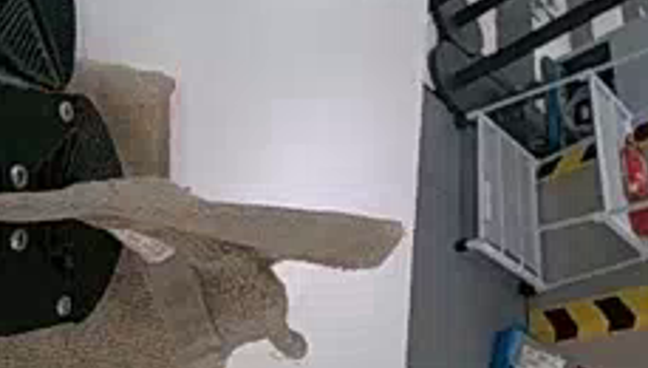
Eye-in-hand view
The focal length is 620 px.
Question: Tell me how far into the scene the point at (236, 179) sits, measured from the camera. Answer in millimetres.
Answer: Approx. 387 millimetres.

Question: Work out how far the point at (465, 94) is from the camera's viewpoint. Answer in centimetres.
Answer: Approx. 234.4 centimetres.

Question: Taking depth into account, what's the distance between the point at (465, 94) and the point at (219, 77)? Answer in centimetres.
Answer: Approx. 204.8 centimetres.

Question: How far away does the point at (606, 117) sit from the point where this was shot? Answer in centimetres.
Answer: Approx. 193.3 centimetres.

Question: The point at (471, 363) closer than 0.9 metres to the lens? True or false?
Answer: False.

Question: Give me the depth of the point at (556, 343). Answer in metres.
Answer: Approx. 2.142 metres.

